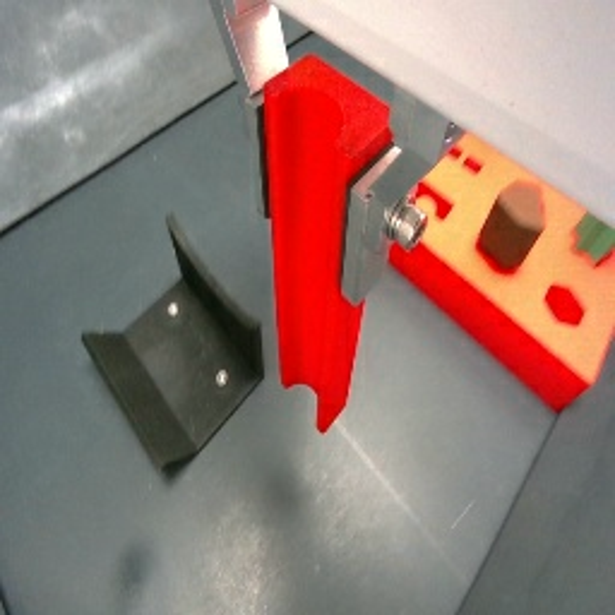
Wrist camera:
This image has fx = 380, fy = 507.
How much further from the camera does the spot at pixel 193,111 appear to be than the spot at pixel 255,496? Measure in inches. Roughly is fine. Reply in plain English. Seen from the camera, the spot at pixel 193,111 lies further off than the spot at pixel 255,496 by about 8 inches.
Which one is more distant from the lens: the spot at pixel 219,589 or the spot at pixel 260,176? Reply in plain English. Of the spot at pixel 219,589 and the spot at pixel 260,176, the one with the larger depth is the spot at pixel 219,589.
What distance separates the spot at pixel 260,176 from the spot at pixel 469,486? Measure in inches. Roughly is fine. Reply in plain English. distance from the spot at pixel 260,176 to the spot at pixel 469,486 is roughly 11 inches
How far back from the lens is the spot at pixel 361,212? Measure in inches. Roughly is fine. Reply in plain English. From where the picture was taken, the spot at pixel 361,212 is about 4 inches away.
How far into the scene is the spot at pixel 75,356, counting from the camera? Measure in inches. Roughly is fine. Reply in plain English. The camera is separated from the spot at pixel 75,356 by 14 inches.
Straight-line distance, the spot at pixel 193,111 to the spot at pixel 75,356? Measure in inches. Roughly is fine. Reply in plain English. Taking depth into account, the spot at pixel 193,111 and the spot at pixel 75,356 are 11 inches apart.
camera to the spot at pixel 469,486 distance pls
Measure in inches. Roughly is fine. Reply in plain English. The spot at pixel 469,486 has a depth from the camera of 12 inches.
